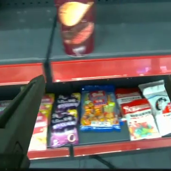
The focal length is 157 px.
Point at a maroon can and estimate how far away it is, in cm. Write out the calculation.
Pixel: (76, 28)
Edges: (60, 28), (94, 28)
Apparent size = 94 - 60 = 34 px
True size: about 5.9 cm
Depth = focal length * true size / apparent size = 157 * 5.9 / 34 = 27.2 cm
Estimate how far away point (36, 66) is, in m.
0.30
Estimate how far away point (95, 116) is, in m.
0.65
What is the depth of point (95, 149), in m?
0.60
